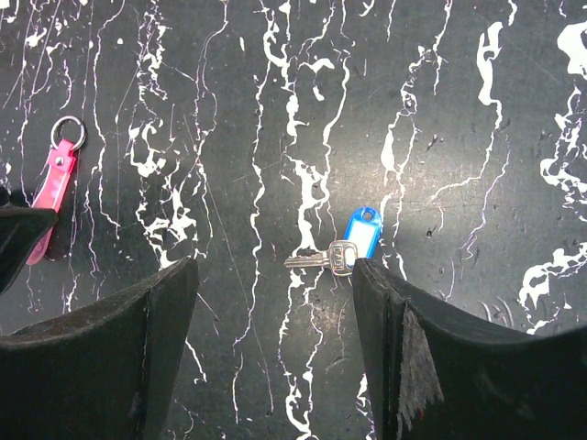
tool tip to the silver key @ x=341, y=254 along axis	5.9cm
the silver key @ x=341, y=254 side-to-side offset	right by 4.2cm
